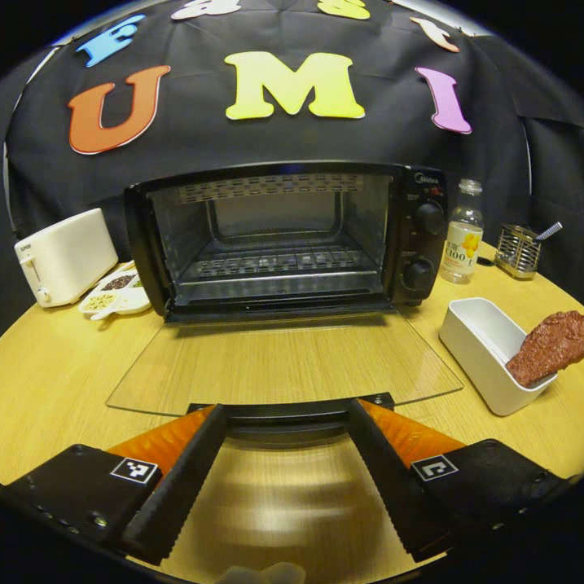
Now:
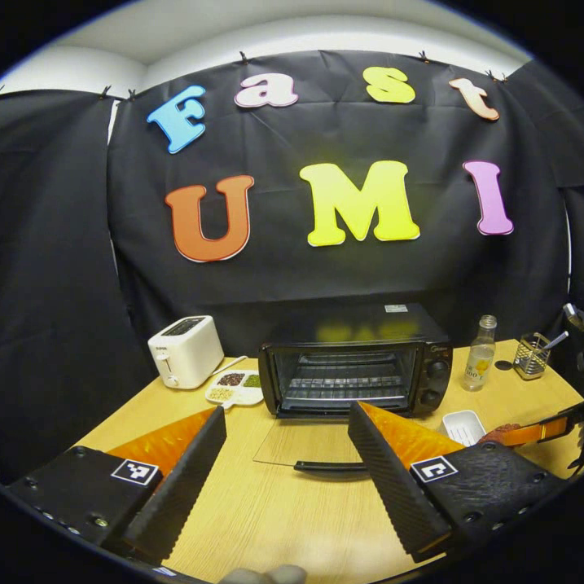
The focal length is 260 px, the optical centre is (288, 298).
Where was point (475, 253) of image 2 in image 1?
[430, 142]
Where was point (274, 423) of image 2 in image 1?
[168, 334]
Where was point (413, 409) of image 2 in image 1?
[392, 295]
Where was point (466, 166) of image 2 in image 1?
[419, 70]
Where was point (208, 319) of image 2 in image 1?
[93, 212]
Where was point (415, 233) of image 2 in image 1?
[360, 113]
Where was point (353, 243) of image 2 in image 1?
[283, 117]
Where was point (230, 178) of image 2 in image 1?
[143, 71]
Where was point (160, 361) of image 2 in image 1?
[26, 266]
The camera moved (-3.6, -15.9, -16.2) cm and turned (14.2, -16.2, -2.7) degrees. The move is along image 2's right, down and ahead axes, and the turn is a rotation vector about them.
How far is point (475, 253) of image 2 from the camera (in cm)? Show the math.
In image 1: (430, 142)
Lens distortion: too large to triangulate
Estimated depth ≈ 63.3 cm
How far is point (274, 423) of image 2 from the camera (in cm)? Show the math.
In image 1: (168, 334)
Lens distortion: too large to triangulate
Estimated depth ≈ 45.4 cm
